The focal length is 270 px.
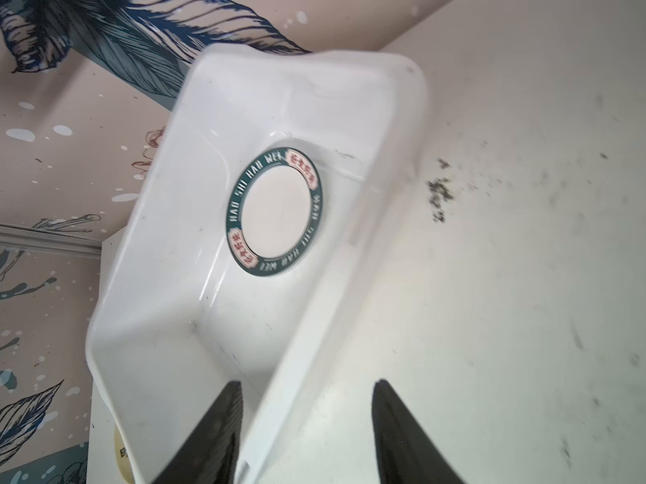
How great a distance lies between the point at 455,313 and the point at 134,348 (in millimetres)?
415

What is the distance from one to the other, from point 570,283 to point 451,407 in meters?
0.147

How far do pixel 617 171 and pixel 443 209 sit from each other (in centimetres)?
13.3

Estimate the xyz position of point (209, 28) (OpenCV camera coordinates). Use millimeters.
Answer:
(-141, -250, 327)

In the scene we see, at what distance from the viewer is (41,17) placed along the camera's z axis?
0.281m

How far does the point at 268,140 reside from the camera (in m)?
0.431

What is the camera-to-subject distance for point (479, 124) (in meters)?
0.299

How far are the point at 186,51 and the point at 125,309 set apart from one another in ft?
1.136

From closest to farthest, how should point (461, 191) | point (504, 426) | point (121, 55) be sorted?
point (504, 426) < point (461, 191) < point (121, 55)

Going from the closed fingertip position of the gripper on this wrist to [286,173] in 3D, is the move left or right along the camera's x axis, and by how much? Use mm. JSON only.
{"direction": "left", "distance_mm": 47}

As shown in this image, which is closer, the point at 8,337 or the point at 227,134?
the point at 227,134

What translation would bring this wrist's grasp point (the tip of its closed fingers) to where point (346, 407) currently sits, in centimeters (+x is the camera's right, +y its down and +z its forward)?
(3.3, 13.0, 22.5)

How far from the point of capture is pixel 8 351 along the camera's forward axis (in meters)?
0.564

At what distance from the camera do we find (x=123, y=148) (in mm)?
469

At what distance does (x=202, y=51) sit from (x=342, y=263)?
0.318 metres

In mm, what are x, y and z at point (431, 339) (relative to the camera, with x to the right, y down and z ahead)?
(111, 93, 288)

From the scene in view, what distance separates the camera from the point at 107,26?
0.991 ft

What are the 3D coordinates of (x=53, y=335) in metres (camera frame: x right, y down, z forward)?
(-0.664, 0.216, 0.634)

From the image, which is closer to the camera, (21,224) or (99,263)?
(21,224)

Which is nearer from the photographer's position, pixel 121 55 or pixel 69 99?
pixel 121 55

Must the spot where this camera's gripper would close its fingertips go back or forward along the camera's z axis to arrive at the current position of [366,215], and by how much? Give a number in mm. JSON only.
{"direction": "forward", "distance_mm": 91}

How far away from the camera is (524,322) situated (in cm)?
25.5

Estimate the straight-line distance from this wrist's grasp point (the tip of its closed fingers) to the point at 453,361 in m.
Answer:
0.233

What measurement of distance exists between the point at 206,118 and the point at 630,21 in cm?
44.5

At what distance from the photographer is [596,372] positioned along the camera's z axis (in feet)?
0.751

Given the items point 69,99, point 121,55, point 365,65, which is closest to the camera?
point 365,65

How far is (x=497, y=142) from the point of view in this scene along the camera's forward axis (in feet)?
0.946
